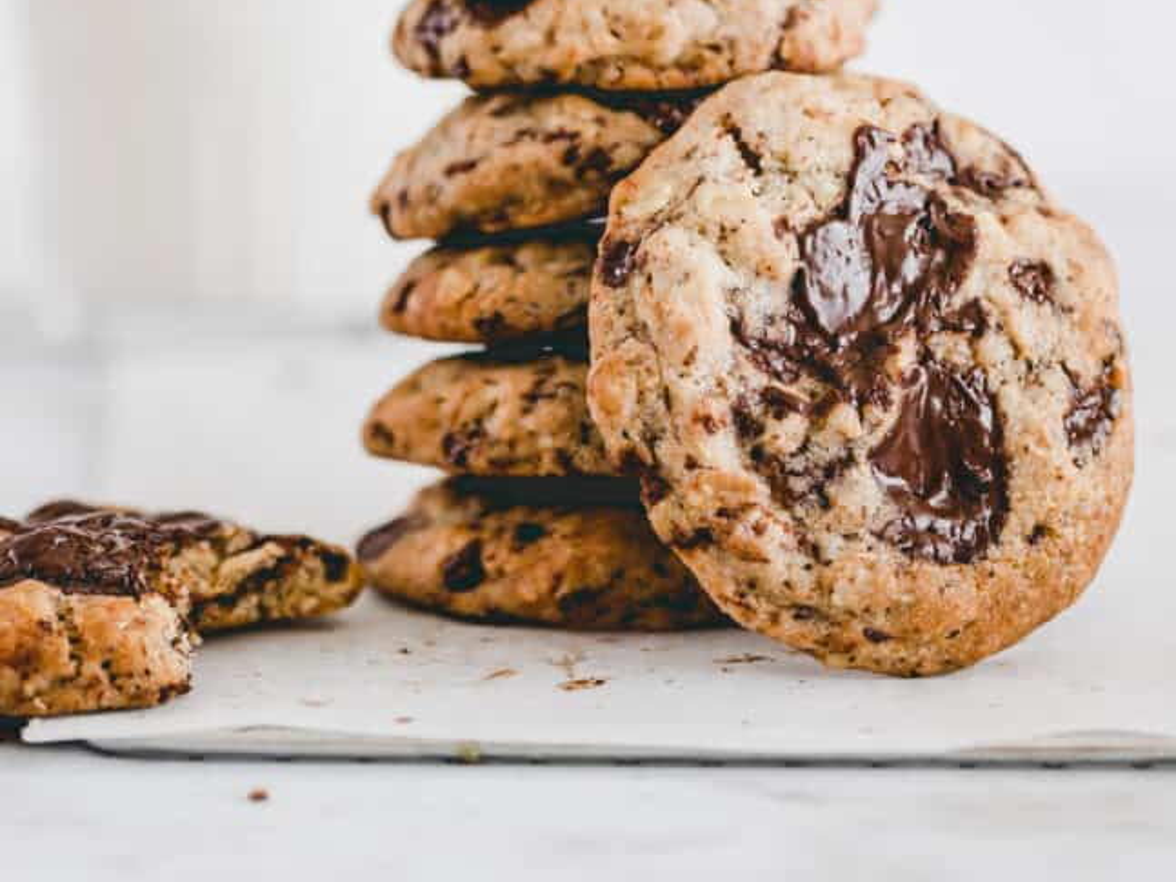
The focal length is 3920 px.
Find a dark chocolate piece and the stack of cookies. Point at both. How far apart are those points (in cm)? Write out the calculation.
Dark chocolate piece: at (944, 466), depth: about 52.2 cm
Stack of cookies: at (560, 122), depth: about 54.7 cm
Difference across the image: about 6.9 cm
Depth difference = 54.7 - 52.2 = 2.5 cm
Distance = sqrt(difference across the image^2 + depth difference^2) = sqrt(6.9^2 + 2.5^2) = 7.3 cm
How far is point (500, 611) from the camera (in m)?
0.548
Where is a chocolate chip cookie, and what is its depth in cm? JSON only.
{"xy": [862, 370], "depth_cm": 52.2}
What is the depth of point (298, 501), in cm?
62.7
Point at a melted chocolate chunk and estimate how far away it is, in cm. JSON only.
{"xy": [860, 331], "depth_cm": 52.5}
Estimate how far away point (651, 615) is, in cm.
54.4
